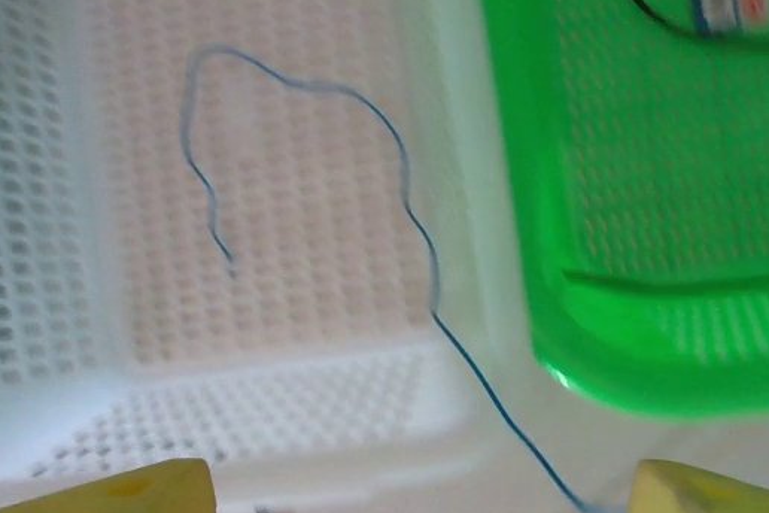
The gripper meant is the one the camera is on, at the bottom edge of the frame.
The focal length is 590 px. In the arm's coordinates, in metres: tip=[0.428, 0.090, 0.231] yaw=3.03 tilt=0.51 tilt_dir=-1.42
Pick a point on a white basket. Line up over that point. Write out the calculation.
White basket: at (108, 348)
Going straight down, the gripper lands at: (468, 381)
Gap right in the image ≈ -0.205 m
Gap up in the image ≈ 0.000 m
Image right, in the arm's axes = (cos(yaw), sin(yaw)) = (cos(3.03), sin(3.03)) = (-0.994, 0.111)
Image up, in the arm's axes = (-sin(yaw), cos(yaw)) = (-0.111, -0.994)
Move = gap right * image right + gap up * image up = -0.205 * (-0.994, 0.111) + 0.000 * (-0.111, -0.994) = (0.204, -0.023) m
Target = tip + move = (0.428, 0.090) + (0.204, -0.023) = (0.632, 0.067) m
Distance to move = sqrt(0.204^2 + (-0.023)^2) = 0.205 m
Lined up before moving (within 0.02 m)? 0.205 >= 0.02, so no
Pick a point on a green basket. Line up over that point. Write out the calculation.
Green basket: at (696, 169)
Going straight down, the gripper lands at: (468, 381)
Gap right in the image ≈ 0.104 m
Gap up in the image ≈ 0.092 m
Image right, in the arm's axes = (cos(yaw), sin(yaw)) = (cos(3.03), sin(3.03)) = (-0.994, 0.111)
Image up, in the arm's axes = (-sin(yaw), cos(yaw)) = (-0.111, -0.994)
Move = gap right * image right + gap up * image up = 0.104 * (-0.994, 0.111) + 0.092 * (-0.111, -0.994) = (-0.114, -0.080) m
Target = tip + move = (0.428, 0.090) + (-0.114, -0.080) = (0.314, 0.010) m
Distance to move = sqrt((-0.114)^2 + (-0.080)^2) = 0.139 m
Lined up before moving (within 0.02 m)? 0.139 >= 0.02, so no
